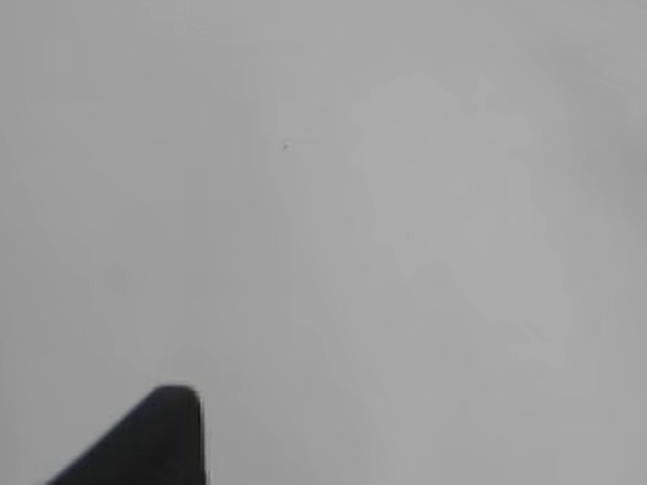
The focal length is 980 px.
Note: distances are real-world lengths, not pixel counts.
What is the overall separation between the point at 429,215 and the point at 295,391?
0.104 metres

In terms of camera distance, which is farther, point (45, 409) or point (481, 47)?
point (481, 47)

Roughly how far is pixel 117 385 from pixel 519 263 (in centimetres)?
17.5

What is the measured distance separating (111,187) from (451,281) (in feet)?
0.573

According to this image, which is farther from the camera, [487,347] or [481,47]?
[481,47]

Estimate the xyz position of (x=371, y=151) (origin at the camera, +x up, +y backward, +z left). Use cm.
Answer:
(4.5, -48.4, -2.3)

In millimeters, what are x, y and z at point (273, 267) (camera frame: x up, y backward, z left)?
(-11, -444, 22)

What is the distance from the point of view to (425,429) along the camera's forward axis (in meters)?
0.386

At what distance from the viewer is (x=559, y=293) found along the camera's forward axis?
415 millimetres

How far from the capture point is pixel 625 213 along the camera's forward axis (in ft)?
1.435

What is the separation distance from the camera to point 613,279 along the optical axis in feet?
1.365

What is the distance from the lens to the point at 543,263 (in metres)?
0.426

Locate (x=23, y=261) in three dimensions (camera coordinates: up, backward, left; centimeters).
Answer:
(-0.8, -46.5, 13.4)

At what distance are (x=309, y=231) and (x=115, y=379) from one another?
10.4 cm

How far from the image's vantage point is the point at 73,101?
53.3 centimetres

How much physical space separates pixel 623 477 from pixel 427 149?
186 millimetres

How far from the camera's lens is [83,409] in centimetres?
41.3

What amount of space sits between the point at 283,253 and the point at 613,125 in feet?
0.573

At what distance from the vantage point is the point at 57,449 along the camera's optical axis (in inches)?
15.89

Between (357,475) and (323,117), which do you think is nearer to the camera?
(357,475)

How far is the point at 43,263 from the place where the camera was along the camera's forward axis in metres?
0.463
